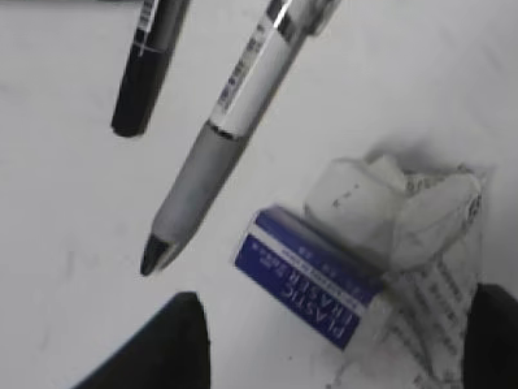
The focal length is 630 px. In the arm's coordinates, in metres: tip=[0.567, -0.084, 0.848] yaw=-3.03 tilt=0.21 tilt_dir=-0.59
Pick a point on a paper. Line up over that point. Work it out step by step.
Paper: pixel (426, 256)
Going straight down, the gripper lands at: (371, 227)
Error right in the image ~ 0.017 m
Error up in the image ~ -0.002 m
Image right, in the arm's axes = (cos(yaw), sin(yaw)) = (cos(-3.03), sin(-3.03)) = (-0.994, -0.111)
Image up, in the arm's axes = (-sin(yaw), cos(yaw)) = (0.111, -0.994)
Move = error right * image right + error up * image up = 0.017 * (-0.994, -0.111) + (-0.002) * (0.111, -0.994) = (-0.017, 0.000) m
New position = tip + move = (0.567, -0.084) + (-0.017, 0.000) = (0.550, -0.084) m
Distance to move = sqrt((-0.017)**2 + 0.000**2) = 0.017 m
Already lined up (within 0.02 m)? 0.017 < 0.02, so yes
